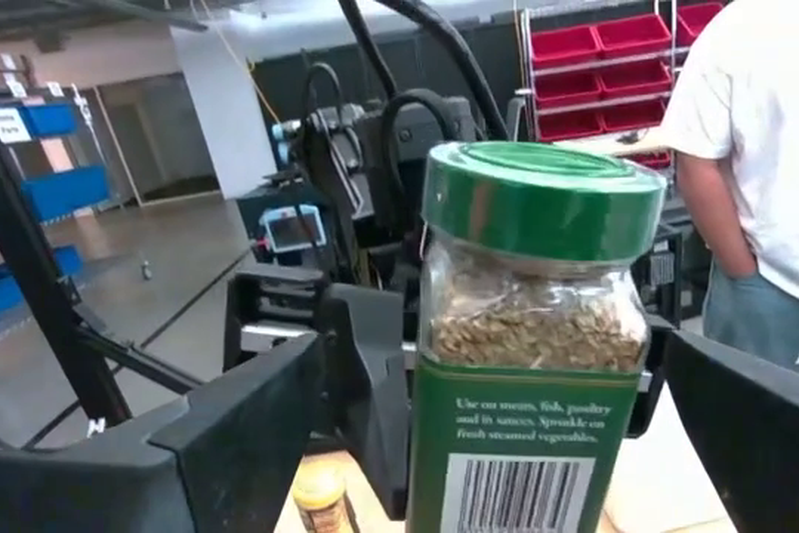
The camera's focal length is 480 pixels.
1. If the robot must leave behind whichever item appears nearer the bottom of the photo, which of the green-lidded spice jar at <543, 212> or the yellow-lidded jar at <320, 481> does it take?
the green-lidded spice jar
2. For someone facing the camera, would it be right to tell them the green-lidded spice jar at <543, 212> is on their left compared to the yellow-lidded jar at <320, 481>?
yes
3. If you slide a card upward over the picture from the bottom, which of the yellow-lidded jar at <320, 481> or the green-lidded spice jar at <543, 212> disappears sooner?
the yellow-lidded jar
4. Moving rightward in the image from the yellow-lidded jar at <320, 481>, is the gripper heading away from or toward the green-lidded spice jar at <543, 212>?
toward
